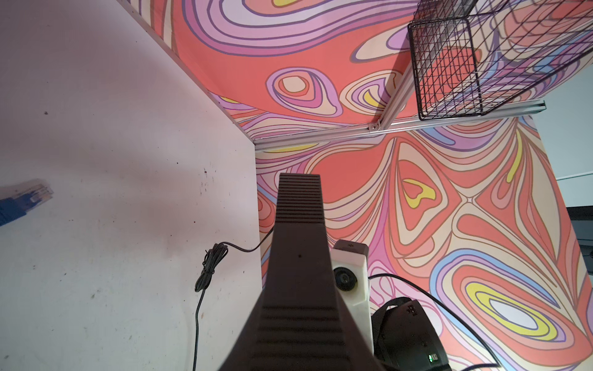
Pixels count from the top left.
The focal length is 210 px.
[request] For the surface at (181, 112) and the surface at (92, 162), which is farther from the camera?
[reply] the surface at (181, 112)
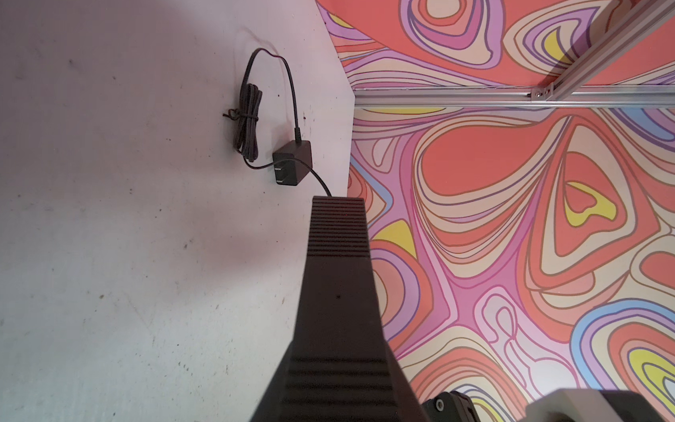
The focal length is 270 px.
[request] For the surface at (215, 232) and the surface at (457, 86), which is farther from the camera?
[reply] the surface at (457, 86)
